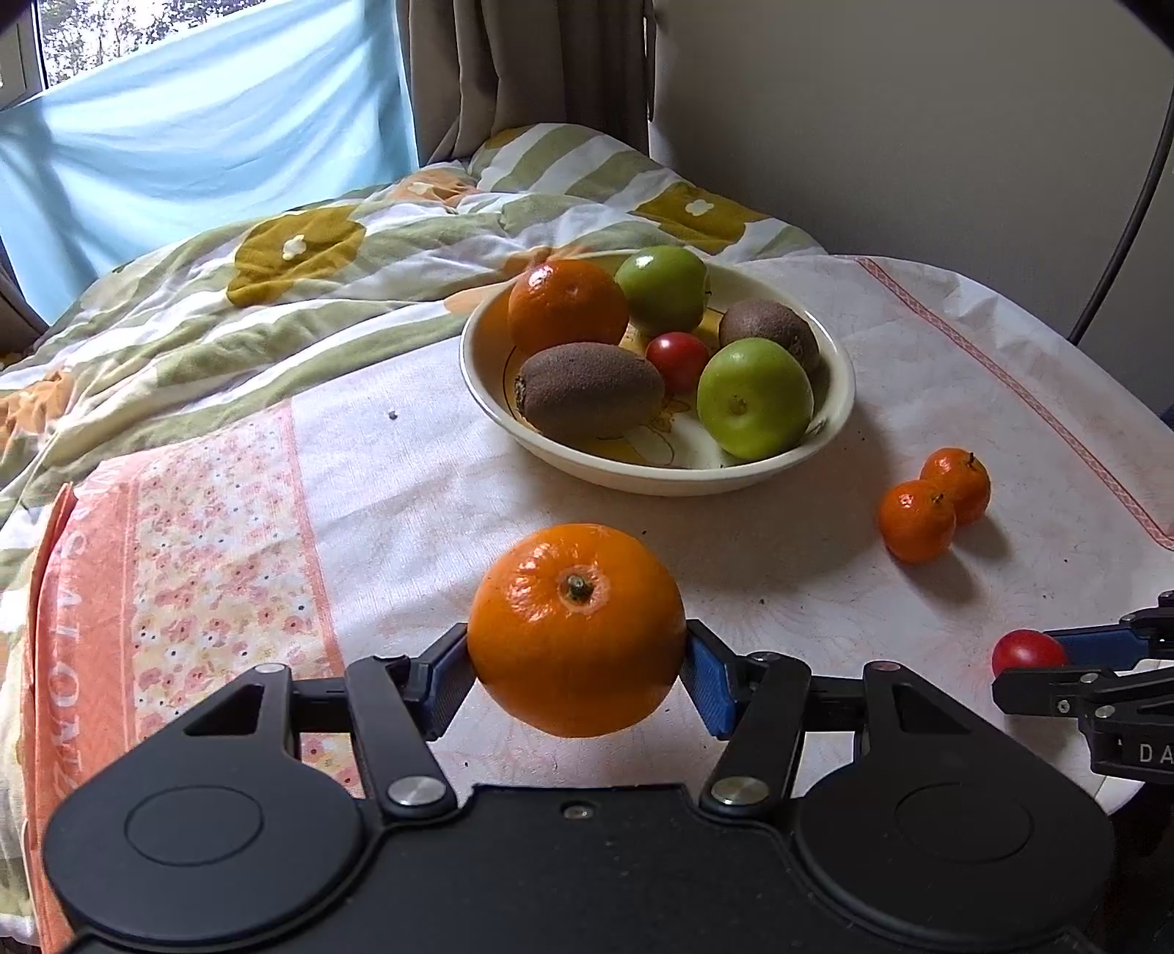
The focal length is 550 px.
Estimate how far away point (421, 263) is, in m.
0.710
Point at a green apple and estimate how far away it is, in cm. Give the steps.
Position in the image: (756, 402)
Endpoints: (714, 354), (796, 444)
Size in pixels = sqrt((796 - 714)^2 + (444 - 354)^2) = 122 px
Real size: about 5.2 cm
Distance from the camera = focal length * real size / size in pixels = 550 * 5.2 / 122 = 23.4 cm
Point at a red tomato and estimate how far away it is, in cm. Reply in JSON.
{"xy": [679, 356], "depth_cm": 26.2}
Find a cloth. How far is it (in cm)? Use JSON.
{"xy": [275, 107], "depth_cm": 92.2}
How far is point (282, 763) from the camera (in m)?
0.061
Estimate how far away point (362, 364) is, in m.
0.596
